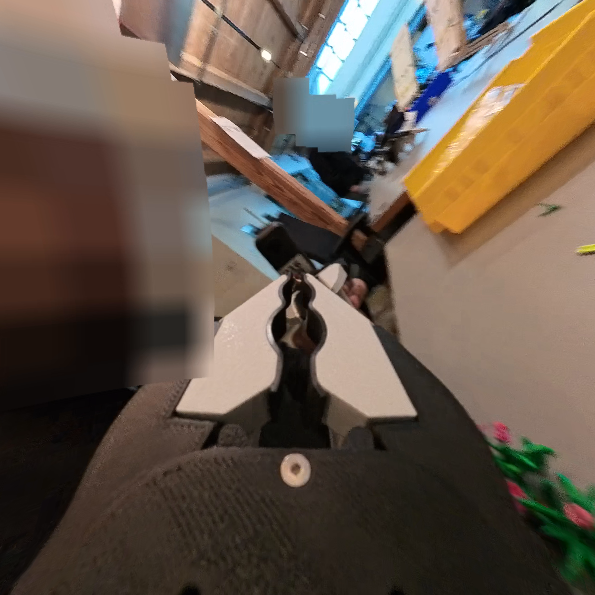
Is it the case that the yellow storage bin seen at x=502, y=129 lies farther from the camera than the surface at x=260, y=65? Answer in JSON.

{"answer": false}

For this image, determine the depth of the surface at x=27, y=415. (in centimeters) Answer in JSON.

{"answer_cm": 23.3}

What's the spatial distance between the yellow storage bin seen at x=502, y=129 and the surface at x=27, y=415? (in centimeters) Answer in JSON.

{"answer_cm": 63.2}

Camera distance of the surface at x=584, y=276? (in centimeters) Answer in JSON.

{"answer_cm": 21.0}

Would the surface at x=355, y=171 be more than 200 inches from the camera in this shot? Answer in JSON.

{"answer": false}

